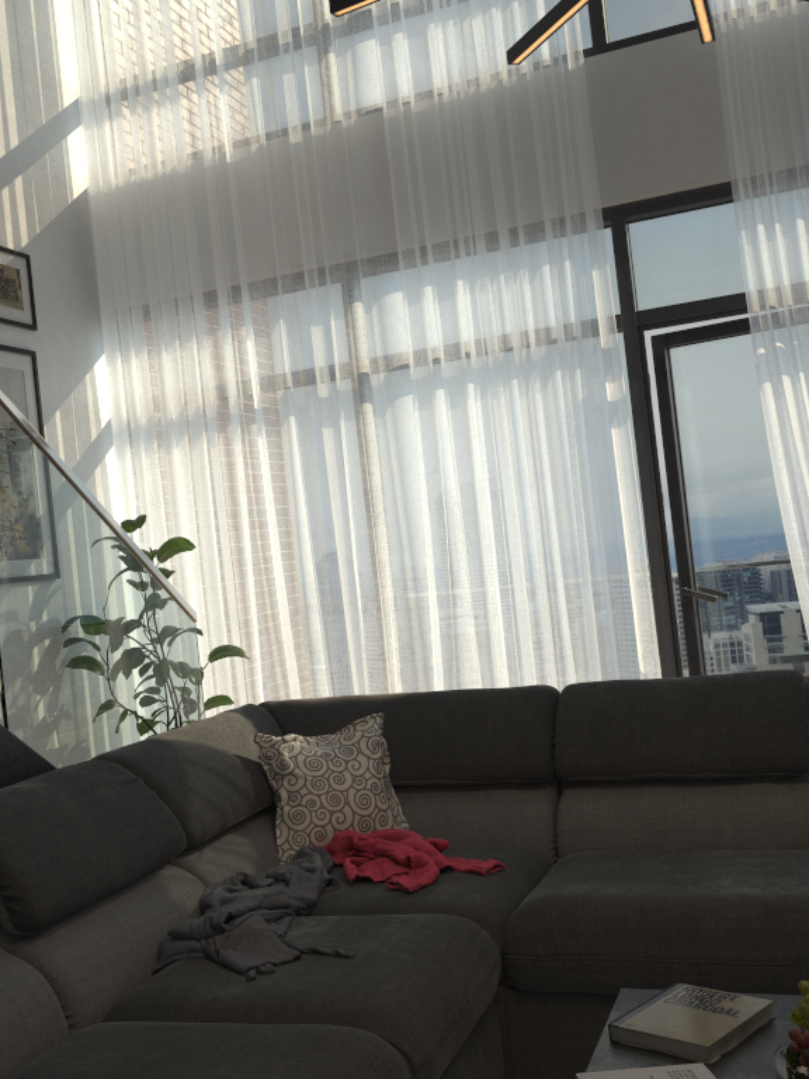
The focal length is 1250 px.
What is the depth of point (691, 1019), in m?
2.062
